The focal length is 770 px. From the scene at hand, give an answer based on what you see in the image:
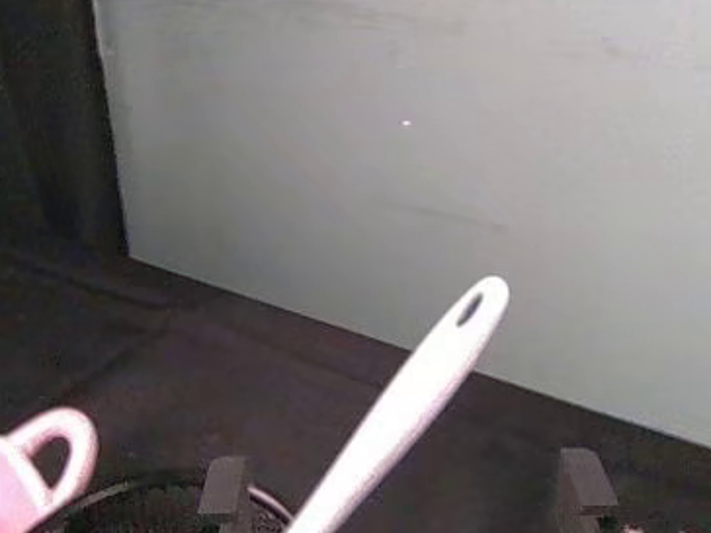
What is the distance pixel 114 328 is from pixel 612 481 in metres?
0.308

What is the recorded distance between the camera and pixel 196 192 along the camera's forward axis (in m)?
0.946

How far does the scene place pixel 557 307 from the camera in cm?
76.1

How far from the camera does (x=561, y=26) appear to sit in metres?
0.641

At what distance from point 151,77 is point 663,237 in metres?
0.599

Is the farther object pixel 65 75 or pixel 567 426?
pixel 65 75

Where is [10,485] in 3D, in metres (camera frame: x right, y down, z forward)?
(-0.134, 0.085, 0.305)

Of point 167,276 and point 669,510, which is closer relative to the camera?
point 669,510

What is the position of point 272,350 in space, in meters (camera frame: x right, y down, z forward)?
(-0.051, 0.050, 0.476)

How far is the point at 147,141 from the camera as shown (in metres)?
0.955

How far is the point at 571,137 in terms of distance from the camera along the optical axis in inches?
26.74

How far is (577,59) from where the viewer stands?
0.647 meters

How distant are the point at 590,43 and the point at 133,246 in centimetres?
67.4

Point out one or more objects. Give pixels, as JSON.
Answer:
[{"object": "spoon", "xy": [372, 451]}]

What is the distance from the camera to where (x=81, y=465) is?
0.958 ft

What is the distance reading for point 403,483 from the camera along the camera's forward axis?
0.382m

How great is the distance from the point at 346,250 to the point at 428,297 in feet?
0.349

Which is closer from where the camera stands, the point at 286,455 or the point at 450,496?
the point at 450,496
